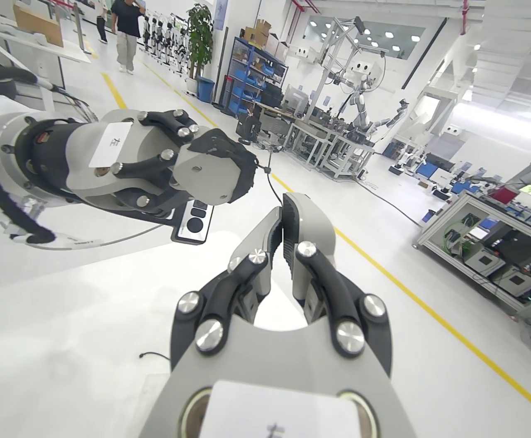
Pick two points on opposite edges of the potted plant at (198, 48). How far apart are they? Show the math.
Actual size ≈ 53.9 cm
Edges: (189, 48), (212, 48)
Size in the image = 212 - 189 = 23 px
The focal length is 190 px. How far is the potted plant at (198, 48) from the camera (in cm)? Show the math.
Distance from the camera = focal length × actual size / size in the image = 190 × 53.9 / 23 = 445.3 cm
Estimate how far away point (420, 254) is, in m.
2.580
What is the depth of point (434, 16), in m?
4.561
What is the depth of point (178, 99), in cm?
412.5
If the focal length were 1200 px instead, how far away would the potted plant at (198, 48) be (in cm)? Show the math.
Distance from the camera = focal length × actual size / size in the image = 1200 × 53.9 / 23 = 2812.2 cm
